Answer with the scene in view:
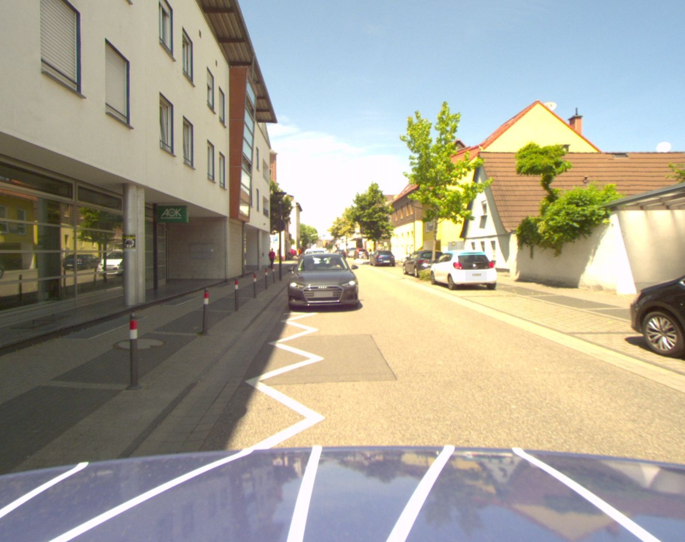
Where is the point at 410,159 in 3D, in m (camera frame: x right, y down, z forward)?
(3.06, -5.08, 17.78)

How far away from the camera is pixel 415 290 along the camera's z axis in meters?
16.0

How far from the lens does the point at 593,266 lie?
1361 cm

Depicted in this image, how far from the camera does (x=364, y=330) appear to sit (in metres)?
8.20

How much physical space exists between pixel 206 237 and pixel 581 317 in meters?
14.2

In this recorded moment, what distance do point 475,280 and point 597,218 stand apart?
4.17 m

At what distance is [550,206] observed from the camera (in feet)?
47.1

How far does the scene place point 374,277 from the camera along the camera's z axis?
2234 centimetres

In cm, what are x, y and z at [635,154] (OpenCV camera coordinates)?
(1628, -654, 2259)

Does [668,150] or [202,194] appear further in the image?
[668,150]

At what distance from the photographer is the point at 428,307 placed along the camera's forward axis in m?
11.4

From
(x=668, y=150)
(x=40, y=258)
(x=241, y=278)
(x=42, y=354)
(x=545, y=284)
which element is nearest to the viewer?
(x=42, y=354)

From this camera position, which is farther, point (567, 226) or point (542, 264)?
point (542, 264)

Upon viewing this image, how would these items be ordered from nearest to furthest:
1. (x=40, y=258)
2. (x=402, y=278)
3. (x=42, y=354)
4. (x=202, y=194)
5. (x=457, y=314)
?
(x=42, y=354) < (x=40, y=258) < (x=457, y=314) < (x=202, y=194) < (x=402, y=278)

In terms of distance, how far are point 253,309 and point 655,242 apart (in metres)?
12.3

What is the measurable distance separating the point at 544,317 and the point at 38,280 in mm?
11800

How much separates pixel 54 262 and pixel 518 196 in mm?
20060

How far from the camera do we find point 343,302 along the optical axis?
997 centimetres

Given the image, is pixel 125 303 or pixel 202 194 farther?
pixel 202 194

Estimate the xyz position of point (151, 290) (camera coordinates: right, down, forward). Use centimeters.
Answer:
(-648, 67, 1285)

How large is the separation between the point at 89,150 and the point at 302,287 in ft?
17.2

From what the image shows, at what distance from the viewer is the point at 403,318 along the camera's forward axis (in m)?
9.45

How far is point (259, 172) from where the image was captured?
1024 inches
